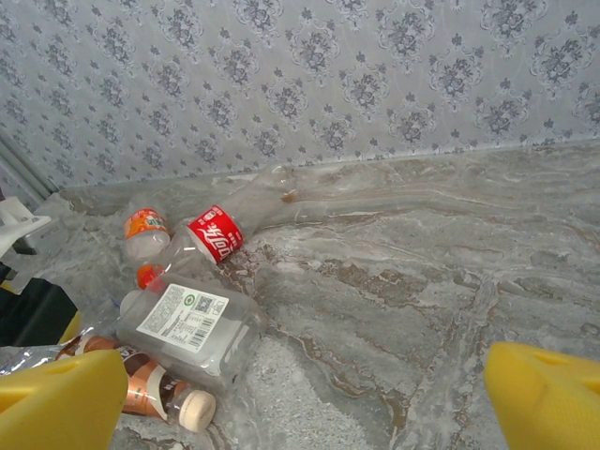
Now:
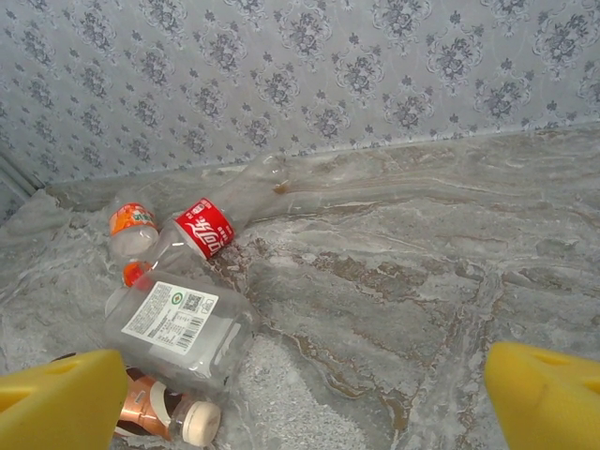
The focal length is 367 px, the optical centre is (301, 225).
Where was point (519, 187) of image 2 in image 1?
[516, 201]
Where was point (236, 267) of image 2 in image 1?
[245, 272]
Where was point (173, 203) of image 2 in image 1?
[184, 209]
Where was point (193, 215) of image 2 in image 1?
[205, 221]
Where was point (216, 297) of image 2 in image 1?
[226, 299]
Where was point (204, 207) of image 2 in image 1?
[216, 214]
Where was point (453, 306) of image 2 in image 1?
[450, 312]
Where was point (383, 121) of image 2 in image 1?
[387, 134]
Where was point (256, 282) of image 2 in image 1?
[263, 286]
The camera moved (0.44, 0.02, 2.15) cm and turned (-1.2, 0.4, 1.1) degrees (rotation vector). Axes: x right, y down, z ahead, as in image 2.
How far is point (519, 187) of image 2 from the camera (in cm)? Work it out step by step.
Match in image 1: (516, 201)
Lens distortion: small
Without the rotation = (516, 201) rotated by (1.2, -0.4, -1.1) degrees = (512, 189)
Shift in x = 512 - 519 = -7 px, too small to triangulate
Depth by eye ≈ 40.3 cm
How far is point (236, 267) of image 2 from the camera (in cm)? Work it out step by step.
Match in image 1: (245, 272)
Lens distortion: small
Without the rotation = (245, 272) rotated by (1.2, -0.4, -1.1) degrees = (243, 265)
Shift in x = 243 - 236 = 7 px, too small to triangulate
Depth by eye ≈ 43.8 cm
